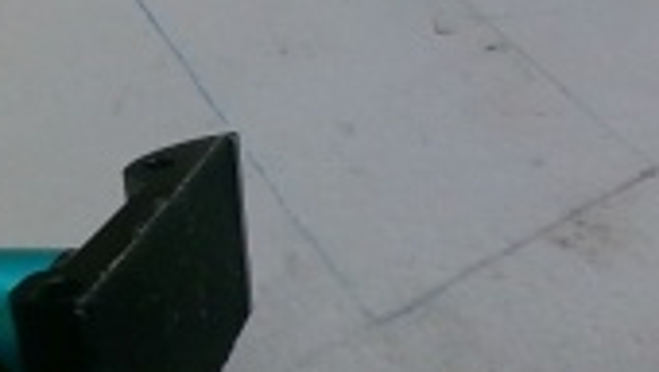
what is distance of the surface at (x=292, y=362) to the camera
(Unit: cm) About 12.9 cm from the camera.
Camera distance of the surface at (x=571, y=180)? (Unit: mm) 153 mm.
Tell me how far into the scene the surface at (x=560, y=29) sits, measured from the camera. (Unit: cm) Roughly 18.7 cm from the viewpoint.
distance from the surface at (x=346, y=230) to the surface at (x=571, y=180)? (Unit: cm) Approximately 4.3 cm.
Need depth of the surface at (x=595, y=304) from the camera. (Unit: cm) 13.3 cm or so.
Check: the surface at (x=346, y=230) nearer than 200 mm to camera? Yes.
